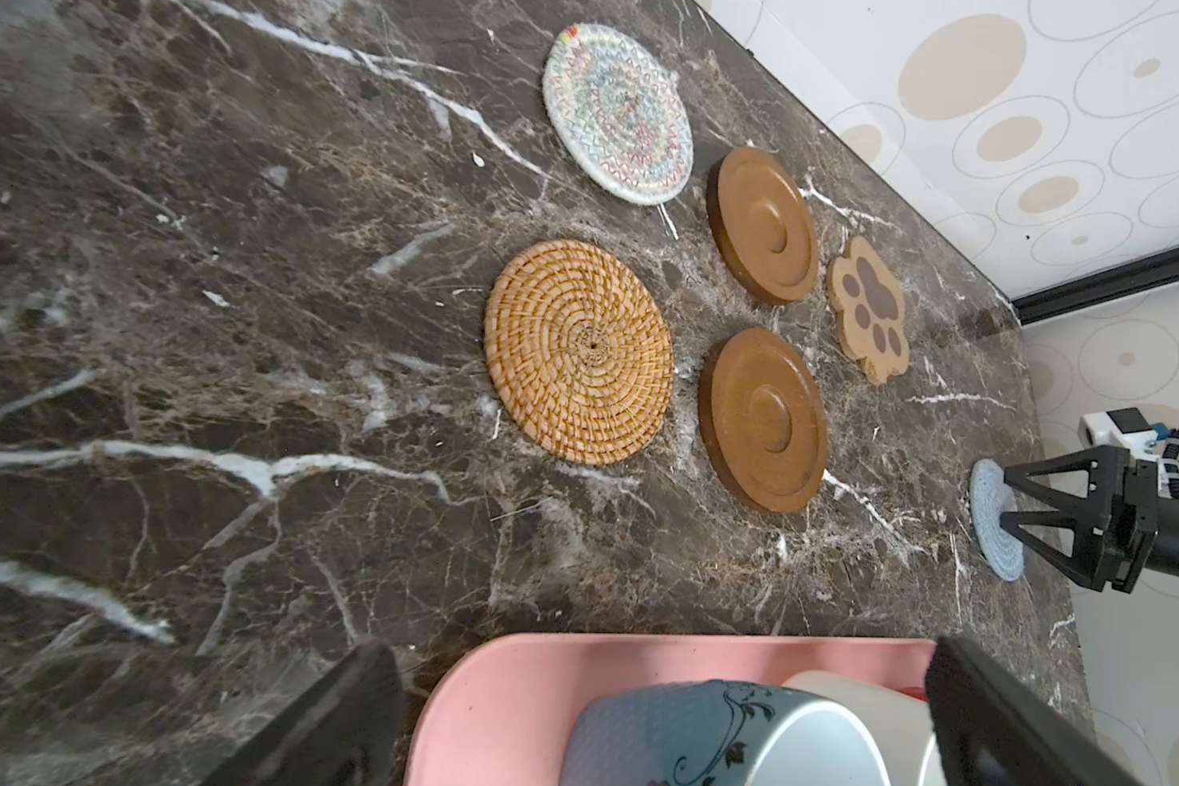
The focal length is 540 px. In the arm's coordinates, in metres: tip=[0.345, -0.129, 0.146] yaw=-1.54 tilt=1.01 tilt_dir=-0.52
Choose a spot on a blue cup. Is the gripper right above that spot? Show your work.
Blue cup: at (675, 752)
Going straight down, the gripper lands at: (410, 629)
Gap right in the picture: about 0.057 m
Gap up in the picture: about -0.031 m
Picture right, in the arm's axes = (cos(yaw), sin(yaw)) = (cos(-1.54), sin(-1.54)) = (0.031, -1.000)
Picture up, in the arm's axes = (-sin(yaw), cos(yaw)) = (1.000, 0.031)
Move = gap right * picture right + gap up * picture up = 0.057 * (0.031, -1.000) + (-0.031) * (1.000, 0.031) = (-0.029, -0.058) m
New position = tip + move = (0.345, -0.129) + (-0.029, -0.058) = (0.316, -0.187) m
Length of the move = sqrt((-0.029)^2 + (-0.058)^2) = 0.065 m
Lined up (within 0.02 m)? 0.065 >= 0.02, so no
